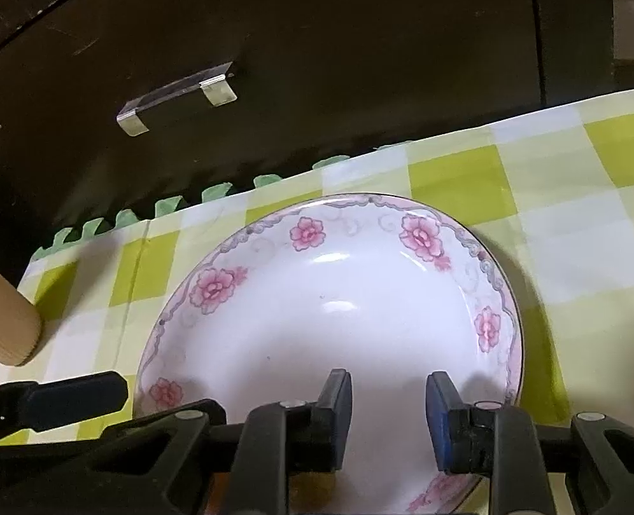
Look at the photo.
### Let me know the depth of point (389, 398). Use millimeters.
197mm

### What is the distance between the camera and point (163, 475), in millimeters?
68mm

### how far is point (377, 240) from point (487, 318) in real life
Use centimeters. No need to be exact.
8cm

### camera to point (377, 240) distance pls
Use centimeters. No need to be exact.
24cm

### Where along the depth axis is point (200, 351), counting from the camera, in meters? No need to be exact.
0.24m

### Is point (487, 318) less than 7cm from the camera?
no

